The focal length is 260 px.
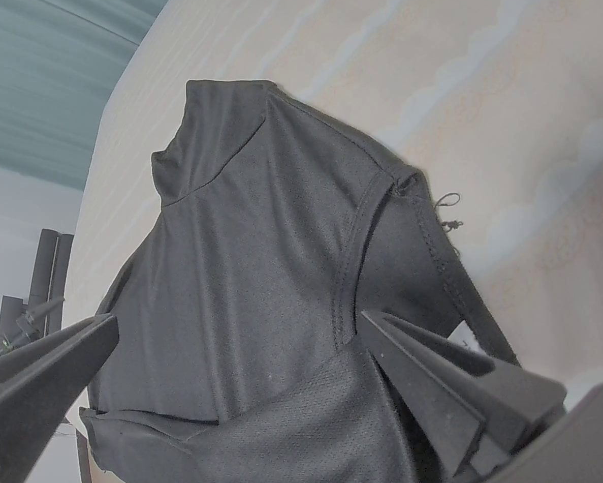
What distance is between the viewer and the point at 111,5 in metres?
0.74

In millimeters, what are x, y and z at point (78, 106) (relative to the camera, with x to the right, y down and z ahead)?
(-1472, -876, 1190)

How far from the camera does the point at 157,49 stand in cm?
54.0

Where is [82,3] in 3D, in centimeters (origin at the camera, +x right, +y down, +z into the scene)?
(-102.5, -115.6, 64.5)

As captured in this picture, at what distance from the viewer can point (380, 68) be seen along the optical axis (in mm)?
147

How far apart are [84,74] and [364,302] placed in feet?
6.17

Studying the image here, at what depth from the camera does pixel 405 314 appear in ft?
0.40

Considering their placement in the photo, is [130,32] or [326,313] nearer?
[326,313]

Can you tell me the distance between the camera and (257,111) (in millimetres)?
199

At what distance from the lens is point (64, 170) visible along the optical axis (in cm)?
163.1

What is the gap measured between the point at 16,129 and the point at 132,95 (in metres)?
1.64

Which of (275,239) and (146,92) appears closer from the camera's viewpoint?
(275,239)

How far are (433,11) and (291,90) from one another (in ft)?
0.39

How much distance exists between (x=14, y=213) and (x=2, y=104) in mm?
977

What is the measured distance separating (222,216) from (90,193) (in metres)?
0.80

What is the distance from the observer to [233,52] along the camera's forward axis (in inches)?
10.11

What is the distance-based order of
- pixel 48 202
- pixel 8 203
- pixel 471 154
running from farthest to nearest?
pixel 48 202
pixel 8 203
pixel 471 154

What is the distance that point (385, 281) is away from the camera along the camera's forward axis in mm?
126

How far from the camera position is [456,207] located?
0.12 m

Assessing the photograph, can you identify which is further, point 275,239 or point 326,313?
point 275,239

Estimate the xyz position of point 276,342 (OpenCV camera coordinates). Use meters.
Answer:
(-0.012, 0.058, 0.151)

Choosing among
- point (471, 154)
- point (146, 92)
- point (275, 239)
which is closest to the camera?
point (471, 154)

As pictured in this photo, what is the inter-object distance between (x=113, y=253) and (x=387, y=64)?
1.579 feet
